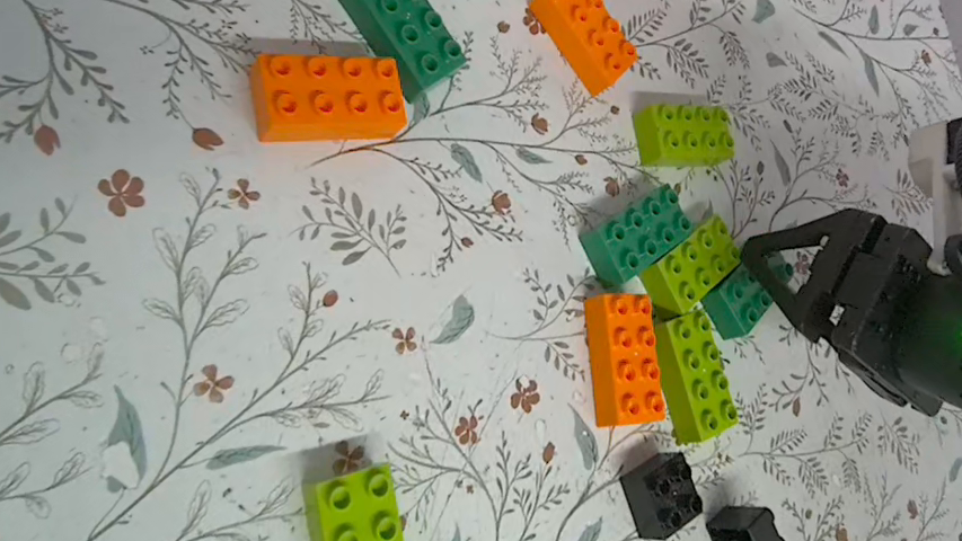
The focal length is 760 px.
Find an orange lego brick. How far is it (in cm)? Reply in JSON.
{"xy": [319, 95], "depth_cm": 33.3}
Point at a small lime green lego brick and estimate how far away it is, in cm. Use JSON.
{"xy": [358, 528], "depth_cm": 30.4}
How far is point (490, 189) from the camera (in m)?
0.40
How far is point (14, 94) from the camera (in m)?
0.29
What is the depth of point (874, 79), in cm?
62.7
